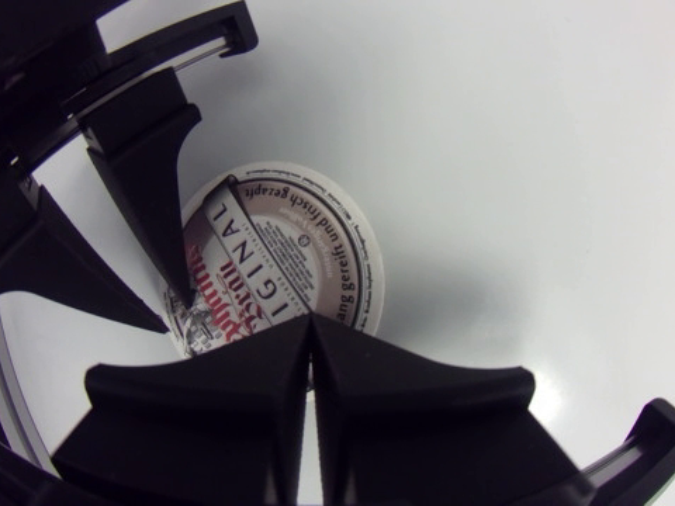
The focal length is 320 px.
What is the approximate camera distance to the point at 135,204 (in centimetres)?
8.1

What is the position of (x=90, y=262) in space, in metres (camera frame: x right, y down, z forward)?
(-0.075, 0.004, 0.077)

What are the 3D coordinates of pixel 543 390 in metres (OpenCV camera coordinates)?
(0.085, 0.056, 0.102)

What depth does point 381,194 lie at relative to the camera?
12.2 centimetres

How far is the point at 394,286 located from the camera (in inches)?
4.64

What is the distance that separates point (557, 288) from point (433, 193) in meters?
0.06

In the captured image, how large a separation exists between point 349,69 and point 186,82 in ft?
0.31

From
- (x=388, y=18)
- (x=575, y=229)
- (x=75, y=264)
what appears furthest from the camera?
(x=388, y=18)

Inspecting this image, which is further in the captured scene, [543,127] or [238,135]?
[238,135]

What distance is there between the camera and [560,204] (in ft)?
0.35

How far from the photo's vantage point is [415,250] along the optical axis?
4.62 inches

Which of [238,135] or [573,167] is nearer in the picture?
[573,167]

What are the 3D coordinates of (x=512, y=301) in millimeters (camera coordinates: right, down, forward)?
(67, 19, 108)

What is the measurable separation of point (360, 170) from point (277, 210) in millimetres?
38

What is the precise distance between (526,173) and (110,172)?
0.14 metres

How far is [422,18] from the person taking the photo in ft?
0.41

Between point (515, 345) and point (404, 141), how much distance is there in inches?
3.62

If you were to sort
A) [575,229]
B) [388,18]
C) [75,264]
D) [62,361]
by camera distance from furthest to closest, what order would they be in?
[62,361], [388,18], [575,229], [75,264]

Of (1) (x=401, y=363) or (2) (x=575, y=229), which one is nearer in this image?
(1) (x=401, y=363)

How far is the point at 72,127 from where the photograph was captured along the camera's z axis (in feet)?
0.21

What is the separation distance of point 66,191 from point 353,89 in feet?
0.68

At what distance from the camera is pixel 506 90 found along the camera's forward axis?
0.11m

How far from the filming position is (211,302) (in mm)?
132
